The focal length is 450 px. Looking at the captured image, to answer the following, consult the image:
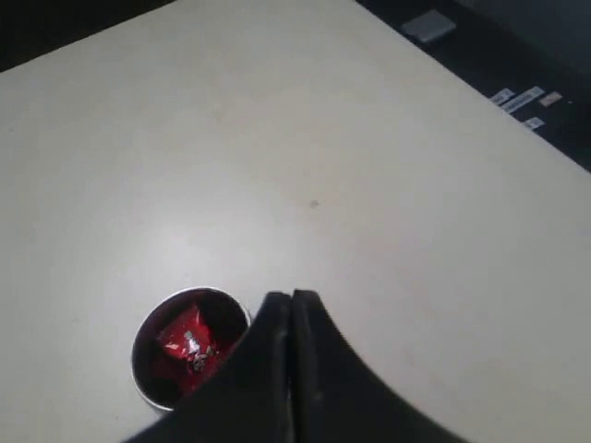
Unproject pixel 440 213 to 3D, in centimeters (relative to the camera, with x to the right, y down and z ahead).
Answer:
(11.5, 0.9, 35.9)

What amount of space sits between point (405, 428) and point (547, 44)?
78.8 cm

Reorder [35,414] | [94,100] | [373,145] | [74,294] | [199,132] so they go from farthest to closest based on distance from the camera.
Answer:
1. [94,100]
2. [199,132]
3. [373,145]
4. [74,294]
5. [35,414]

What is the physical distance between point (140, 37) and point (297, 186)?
328mm

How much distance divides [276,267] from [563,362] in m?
0.199

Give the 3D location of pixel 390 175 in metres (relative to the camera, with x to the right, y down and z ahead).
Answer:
(0.082, -0.022, 0.387)

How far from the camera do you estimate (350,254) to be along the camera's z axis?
34.9 cm

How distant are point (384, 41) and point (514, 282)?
0.296 m

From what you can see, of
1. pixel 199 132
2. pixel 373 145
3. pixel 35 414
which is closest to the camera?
pixel 35 414

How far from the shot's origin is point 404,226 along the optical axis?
14.03 inches

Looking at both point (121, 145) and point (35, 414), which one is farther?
point (121, 145)

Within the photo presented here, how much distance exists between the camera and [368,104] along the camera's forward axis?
0.441m

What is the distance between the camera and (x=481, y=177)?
373 millimetres

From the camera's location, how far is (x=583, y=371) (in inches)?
11.01

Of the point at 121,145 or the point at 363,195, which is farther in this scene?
the point at 121,145

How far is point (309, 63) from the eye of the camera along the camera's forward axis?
0.493m

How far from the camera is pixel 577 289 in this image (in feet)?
1.015

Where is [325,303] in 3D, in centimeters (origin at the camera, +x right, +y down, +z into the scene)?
(2.3, 7.3, 32.9)

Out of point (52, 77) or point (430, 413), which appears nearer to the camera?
point (430, 413)

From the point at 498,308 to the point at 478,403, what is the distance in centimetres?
6.5

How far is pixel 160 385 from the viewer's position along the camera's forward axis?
9.74 inches

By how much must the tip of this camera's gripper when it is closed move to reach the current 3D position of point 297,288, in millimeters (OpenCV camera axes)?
(3, 33, 220)

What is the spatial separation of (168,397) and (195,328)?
39 millimetres

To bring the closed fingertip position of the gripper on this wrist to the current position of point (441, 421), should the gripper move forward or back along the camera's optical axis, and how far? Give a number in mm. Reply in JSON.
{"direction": "forward", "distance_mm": 155}

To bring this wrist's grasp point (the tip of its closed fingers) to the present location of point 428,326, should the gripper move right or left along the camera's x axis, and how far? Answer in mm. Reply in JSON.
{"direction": "right", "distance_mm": 91}

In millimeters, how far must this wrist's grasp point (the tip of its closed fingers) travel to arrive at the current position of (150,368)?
165

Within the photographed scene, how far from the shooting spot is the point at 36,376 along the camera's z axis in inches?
12.94
